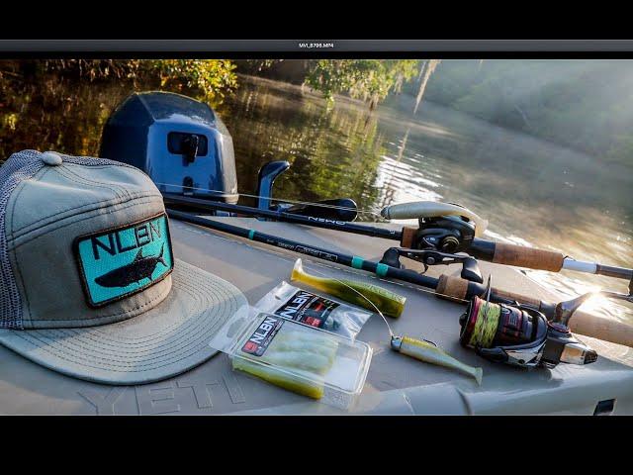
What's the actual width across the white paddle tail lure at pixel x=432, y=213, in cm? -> About 2.1 cm.
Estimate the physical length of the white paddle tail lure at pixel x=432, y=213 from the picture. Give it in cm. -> 13.6 cm or so.
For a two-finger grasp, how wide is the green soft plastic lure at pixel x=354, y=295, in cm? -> That'd be about 2.5 cm.
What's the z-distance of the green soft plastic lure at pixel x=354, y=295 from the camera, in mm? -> 626 mm, roughly.
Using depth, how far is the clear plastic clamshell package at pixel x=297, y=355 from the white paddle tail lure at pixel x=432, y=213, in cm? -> The distance is about 33.7 cm.
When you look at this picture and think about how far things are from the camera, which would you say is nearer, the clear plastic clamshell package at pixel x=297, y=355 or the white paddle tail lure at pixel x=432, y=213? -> Looks like the clear plastic clamshell package.
